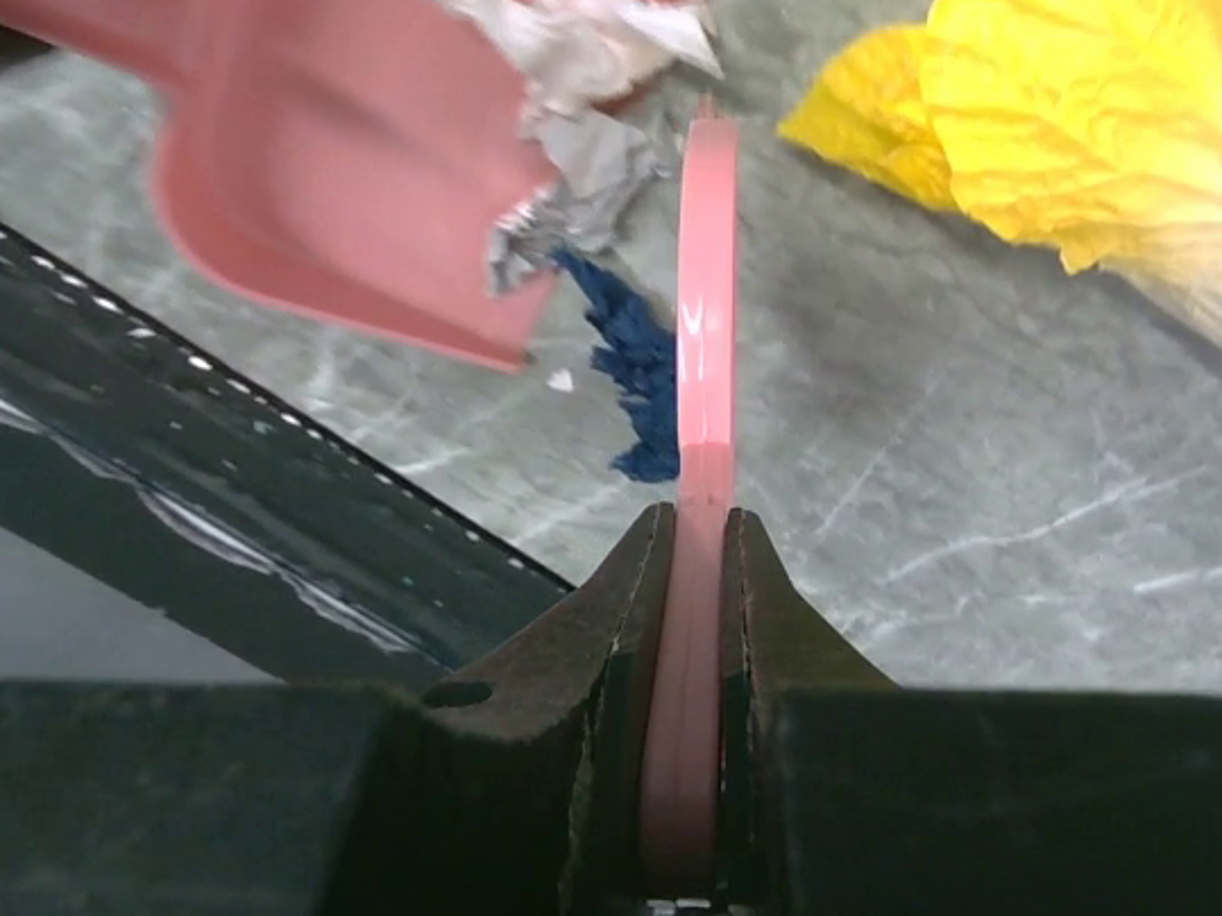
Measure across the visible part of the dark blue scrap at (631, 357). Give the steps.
Actual size: about 8.3 cm
Opposite edges: (609, 271), (665, 481)
Size in the image = sqrt((665 - 609)^2 + (481 - 271)^2) = 217 px
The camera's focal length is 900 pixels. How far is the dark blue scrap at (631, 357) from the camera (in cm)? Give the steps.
Distance from the camera = focal length * actual size / size in the image = 900 * 8.3 / 217 = 34.4 cm
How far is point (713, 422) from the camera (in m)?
0.15
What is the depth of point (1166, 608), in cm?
36.4
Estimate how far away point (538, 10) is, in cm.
27.4
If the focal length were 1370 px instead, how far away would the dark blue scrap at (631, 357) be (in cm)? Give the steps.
Distance from the camera = focal length * actual size / size in the image = 1370 * 8.3 / 217 = 52.4 cm
